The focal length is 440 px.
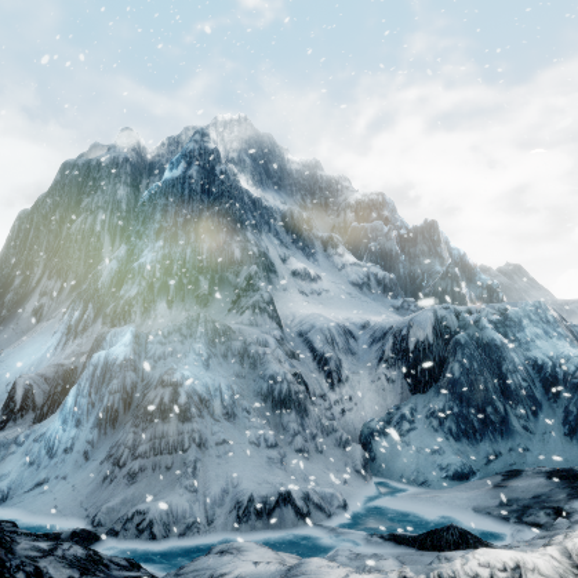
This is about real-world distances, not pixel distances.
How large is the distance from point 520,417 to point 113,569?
38.5 feet

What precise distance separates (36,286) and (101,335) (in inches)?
788

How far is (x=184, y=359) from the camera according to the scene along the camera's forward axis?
13.3m

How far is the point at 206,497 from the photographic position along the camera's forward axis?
939 centimetres

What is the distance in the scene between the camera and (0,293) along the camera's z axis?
31.4m

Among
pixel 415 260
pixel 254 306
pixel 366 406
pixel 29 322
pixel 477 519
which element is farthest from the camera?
pixel 415 260

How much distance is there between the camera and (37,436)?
1235 cm

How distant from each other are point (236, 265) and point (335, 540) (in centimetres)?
1730

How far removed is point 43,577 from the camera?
5236mm

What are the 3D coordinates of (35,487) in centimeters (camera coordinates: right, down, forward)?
(-613, 469, 1117)

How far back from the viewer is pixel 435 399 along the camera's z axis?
14873 mm

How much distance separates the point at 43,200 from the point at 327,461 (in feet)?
108

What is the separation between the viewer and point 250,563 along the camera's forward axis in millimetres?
4473

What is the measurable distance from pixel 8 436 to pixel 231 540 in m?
9.69

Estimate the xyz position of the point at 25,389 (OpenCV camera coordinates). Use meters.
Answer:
(-9.57, 3.55, 16.33)

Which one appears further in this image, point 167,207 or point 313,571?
point 167,207

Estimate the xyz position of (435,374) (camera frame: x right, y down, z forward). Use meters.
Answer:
(4.87, 2.74, 15.48)

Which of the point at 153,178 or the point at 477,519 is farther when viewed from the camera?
the point at 153,178

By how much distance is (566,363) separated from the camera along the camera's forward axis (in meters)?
14.9

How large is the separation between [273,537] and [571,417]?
9.29 meters

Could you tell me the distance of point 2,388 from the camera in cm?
2191

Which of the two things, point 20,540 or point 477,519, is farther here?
point 477,519

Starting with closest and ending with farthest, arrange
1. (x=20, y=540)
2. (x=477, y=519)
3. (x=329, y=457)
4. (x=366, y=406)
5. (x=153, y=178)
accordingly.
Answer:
(x=20, y=540) → (x=477, y=519) → (x=329, y=457) → (x=366, y=406) → (x=153, y=178)
